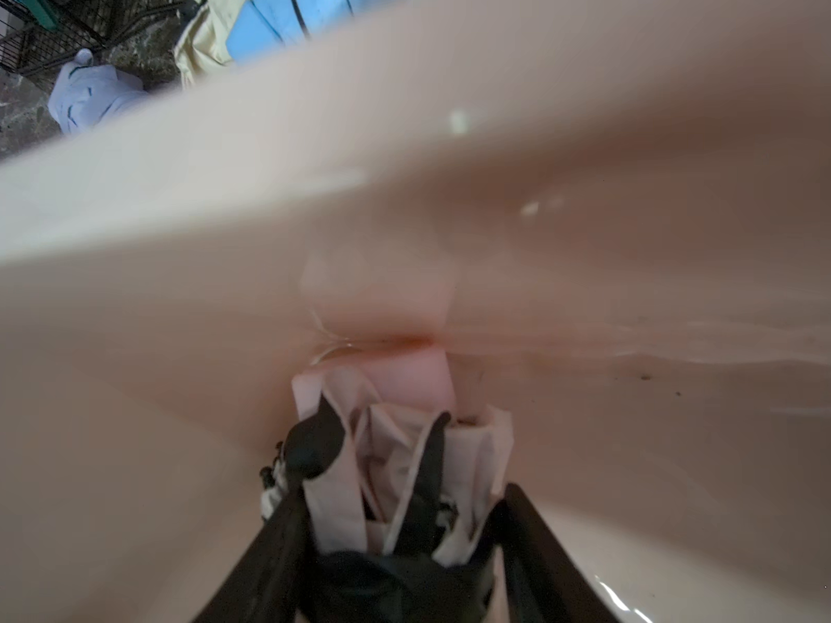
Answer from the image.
Within 0.01 m, is the end effector aimed at the pale pink folded umbrella at 402,431? True or false?
false
